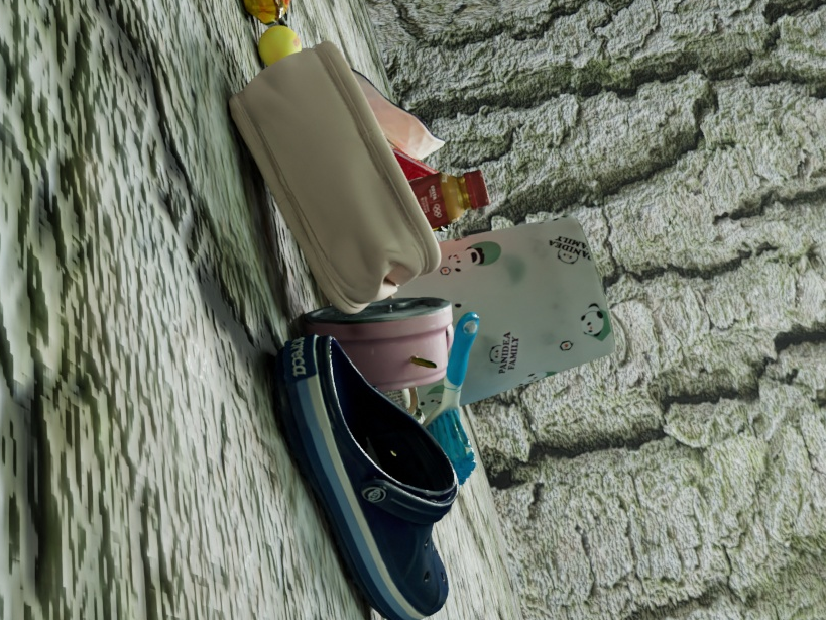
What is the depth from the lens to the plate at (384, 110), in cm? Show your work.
Opposite edges: (314, 46), (433, 153)
Actual size parallel to the image plane ≈ 20.2 cm
Apparent size = sqrt((433 - 314)^2 + (153 - 46)^2) = 160 px
Focal length ≈ 930 px
Depth = focal length * actual size / apparent size = 930 * 20.2 / 160 = 117.4 cm
